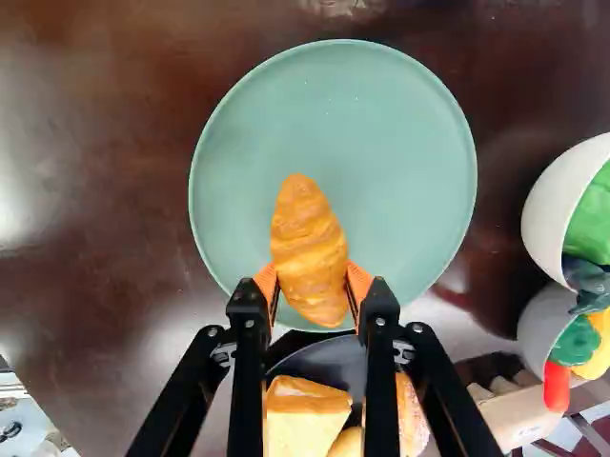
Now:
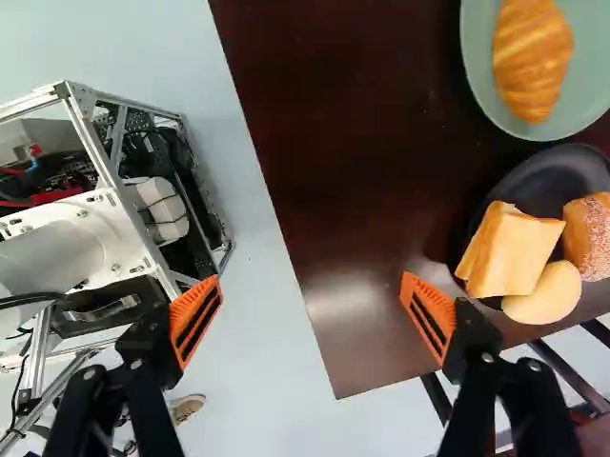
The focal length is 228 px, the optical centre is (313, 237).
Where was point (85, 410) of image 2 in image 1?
on the gripper
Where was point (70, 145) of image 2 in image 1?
out of view
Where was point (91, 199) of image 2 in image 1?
out of view
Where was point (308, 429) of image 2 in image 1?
out of view
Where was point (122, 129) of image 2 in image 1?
out of view
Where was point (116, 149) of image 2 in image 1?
out of view
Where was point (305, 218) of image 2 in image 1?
[58, 377]
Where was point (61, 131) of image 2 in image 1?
out of view
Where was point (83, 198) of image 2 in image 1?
out of view
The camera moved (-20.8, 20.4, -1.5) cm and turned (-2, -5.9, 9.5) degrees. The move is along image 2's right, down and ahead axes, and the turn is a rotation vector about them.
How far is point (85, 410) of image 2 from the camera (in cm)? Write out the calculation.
Same point in image 1: it moves with the camera, so can't triangulate
Depth ~ 8.5 cm
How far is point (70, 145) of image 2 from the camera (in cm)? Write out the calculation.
Same point in image 1: out of view, so can't triangulate
Depth ~ 56.4 cm
